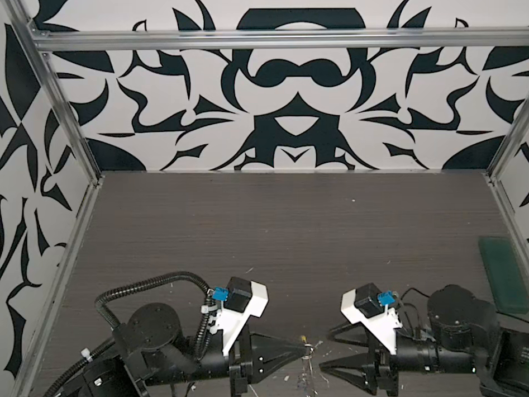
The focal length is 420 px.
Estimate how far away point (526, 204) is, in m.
1.137
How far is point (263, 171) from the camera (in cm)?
126.7
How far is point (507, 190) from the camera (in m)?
1.249
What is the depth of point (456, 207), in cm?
119.0
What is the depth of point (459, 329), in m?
0.468
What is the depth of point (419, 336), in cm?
53.8
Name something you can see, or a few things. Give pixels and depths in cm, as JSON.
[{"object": "green rectangular plastic case", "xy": [509, 289], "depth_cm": 97.6}]
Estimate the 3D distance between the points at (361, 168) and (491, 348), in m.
0.835
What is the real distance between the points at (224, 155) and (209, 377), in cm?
80.2
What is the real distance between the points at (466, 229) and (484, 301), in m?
0.716
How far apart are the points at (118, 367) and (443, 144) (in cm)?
103.7
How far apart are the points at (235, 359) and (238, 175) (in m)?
0.824
